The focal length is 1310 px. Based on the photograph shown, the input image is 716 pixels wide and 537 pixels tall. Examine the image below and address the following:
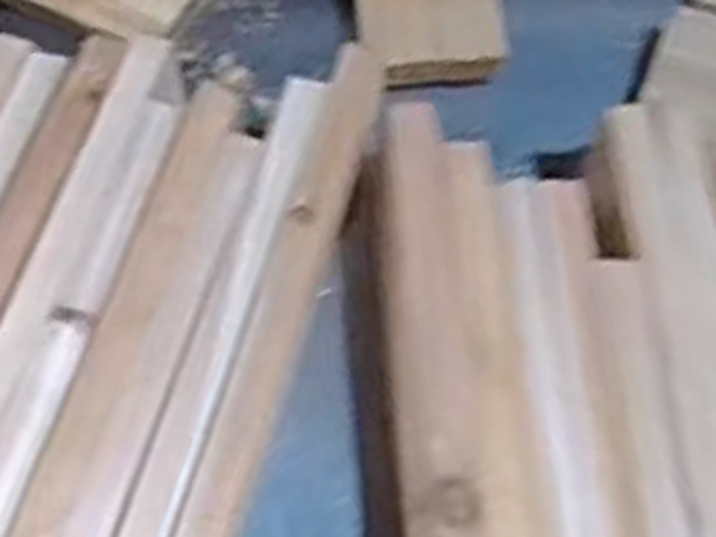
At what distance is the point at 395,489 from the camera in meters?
0.562

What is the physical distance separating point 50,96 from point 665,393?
0.292 metres

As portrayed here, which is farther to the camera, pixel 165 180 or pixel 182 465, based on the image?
pixel 165 180

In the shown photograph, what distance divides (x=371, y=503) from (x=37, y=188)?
0.647ft

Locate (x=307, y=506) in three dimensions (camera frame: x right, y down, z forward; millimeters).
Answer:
(-22, 103, 576)

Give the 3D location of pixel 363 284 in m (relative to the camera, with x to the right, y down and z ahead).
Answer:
(0.002, 0.007, 0.607)

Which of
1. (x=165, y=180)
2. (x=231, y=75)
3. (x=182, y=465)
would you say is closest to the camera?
(x=182, y=465)

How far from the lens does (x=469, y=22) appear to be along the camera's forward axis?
656 millimetres

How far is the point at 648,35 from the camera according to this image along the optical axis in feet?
2.246

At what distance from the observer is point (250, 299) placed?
53.5 cm

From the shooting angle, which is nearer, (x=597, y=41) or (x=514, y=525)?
(x=514, y=525)

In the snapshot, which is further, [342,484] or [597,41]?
[597,41]

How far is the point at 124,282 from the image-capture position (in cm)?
53.6

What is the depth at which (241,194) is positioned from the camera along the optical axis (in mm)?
558

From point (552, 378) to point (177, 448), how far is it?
149mm

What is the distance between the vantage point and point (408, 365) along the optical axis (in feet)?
1.833

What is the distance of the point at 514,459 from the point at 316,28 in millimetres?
281

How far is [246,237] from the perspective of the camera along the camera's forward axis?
548 millimetres

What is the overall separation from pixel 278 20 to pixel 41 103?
0.526ft

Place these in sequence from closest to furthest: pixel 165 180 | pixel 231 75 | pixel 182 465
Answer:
pixel 182 465 → pixel 165 180 → pixel 231 75

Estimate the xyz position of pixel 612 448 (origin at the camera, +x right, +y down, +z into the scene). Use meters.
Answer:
(0.096, 0.068, 0.514)

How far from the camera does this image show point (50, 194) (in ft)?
1.821

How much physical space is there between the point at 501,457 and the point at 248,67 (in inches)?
10.49
